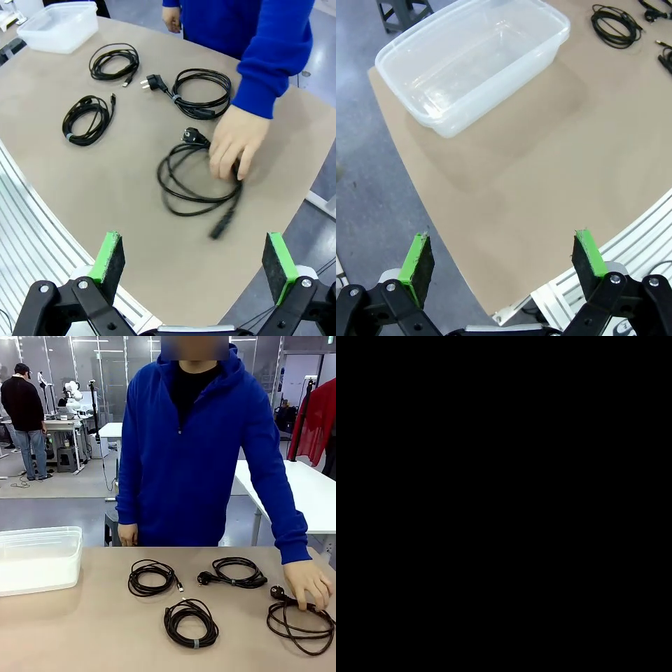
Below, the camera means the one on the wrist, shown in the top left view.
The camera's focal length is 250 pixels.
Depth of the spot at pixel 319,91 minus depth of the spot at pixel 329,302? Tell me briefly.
The spot at pixel 319,91 is 62.4 inches farther back.

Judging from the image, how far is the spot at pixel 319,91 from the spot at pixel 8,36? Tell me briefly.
90.4 inches

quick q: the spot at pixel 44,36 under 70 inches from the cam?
Yes.

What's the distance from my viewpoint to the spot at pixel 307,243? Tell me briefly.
45.5 inches or so.

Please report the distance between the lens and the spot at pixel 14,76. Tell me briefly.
Roughly 31.7 inches from the viewpoint.

